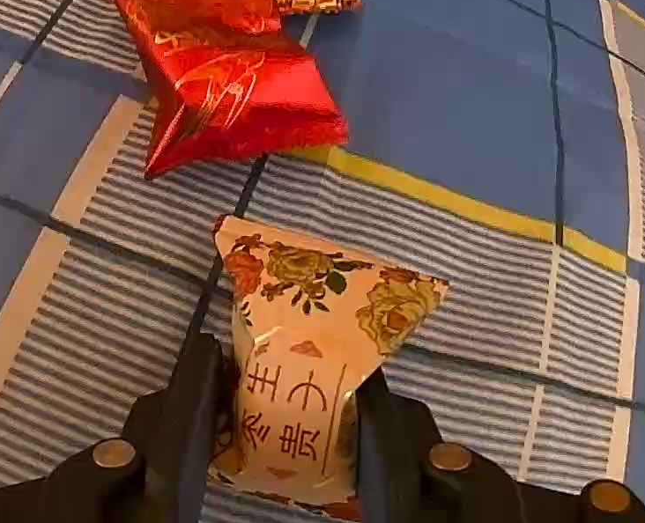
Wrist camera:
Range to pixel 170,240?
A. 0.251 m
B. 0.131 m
B.
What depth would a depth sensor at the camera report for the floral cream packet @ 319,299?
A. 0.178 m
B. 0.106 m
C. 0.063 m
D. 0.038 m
B.
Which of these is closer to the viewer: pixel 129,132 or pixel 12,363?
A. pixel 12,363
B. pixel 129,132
A.
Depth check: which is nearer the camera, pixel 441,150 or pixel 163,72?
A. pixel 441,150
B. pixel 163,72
B.
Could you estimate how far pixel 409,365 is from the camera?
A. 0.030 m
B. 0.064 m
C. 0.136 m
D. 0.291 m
C.
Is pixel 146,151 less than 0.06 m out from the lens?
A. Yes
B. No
B.
